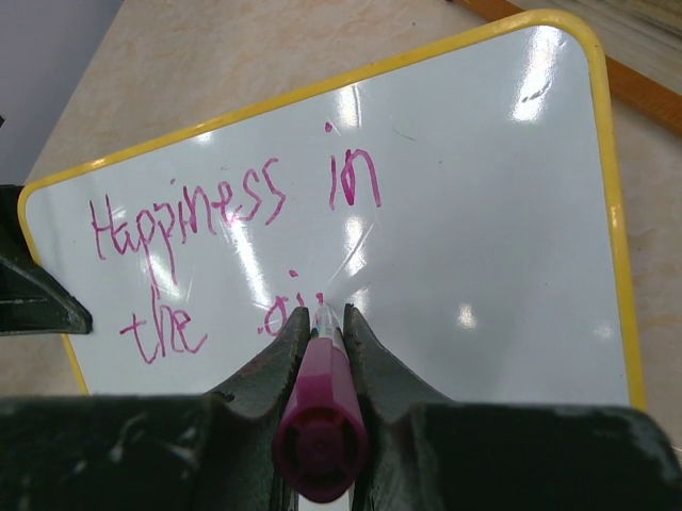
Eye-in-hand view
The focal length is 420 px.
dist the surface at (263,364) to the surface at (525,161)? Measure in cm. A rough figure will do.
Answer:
14 centimeters
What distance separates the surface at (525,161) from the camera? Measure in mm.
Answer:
172 millimeters
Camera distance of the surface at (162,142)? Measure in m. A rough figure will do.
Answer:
0.23 meters
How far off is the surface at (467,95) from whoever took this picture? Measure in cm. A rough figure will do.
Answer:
17 centimeters
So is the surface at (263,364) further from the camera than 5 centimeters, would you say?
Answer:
yes
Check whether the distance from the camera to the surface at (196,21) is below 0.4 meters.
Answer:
no
